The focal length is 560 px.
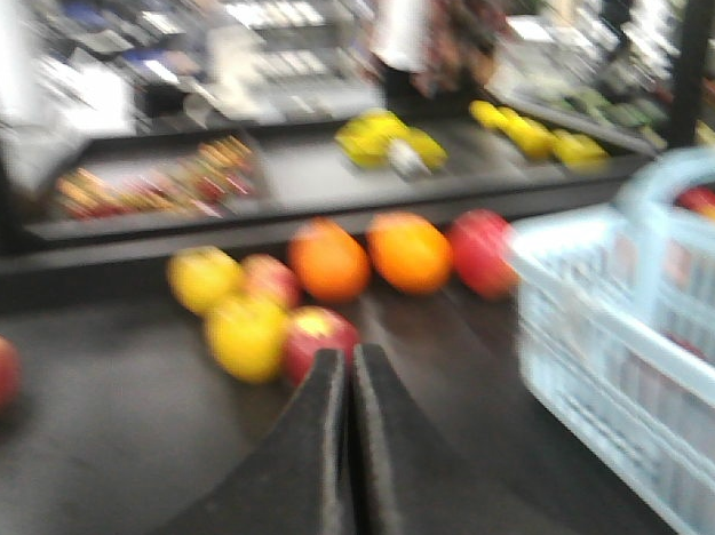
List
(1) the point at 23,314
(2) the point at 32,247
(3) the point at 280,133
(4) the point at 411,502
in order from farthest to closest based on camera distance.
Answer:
(3) the point at 280,133, (2) the point at 32,247, (1) the point at 23,314, (4) the point at 411,502

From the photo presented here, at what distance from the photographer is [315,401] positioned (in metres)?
0.092

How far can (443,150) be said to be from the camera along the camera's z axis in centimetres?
139.2

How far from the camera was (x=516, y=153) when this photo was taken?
1334mm

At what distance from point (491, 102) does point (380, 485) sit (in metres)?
1.656

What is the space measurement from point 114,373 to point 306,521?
24.36 inches

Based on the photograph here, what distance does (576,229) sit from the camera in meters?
0.540

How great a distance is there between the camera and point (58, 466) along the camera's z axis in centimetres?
49.6

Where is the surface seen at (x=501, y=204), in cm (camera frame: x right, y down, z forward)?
(21.4, -9.4, 83.9)

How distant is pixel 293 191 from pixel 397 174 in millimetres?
236

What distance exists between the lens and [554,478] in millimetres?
466

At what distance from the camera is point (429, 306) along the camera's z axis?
2.381ft

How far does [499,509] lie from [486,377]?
0.537 meters

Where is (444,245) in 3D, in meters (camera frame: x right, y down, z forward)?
(0.115, -0.029, 0.744)

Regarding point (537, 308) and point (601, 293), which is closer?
point (537, 308)

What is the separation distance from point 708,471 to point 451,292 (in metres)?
0.413

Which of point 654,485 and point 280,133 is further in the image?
point 280,133

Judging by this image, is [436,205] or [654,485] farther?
[436,205]

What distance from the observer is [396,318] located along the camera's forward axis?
2.306ft

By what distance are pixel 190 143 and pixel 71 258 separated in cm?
80.7

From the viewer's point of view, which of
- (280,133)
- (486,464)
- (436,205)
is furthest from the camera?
(280,133)

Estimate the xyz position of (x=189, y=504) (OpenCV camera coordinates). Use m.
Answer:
(-0.132, 0.186, 0.455)

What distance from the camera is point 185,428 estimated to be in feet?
1.753
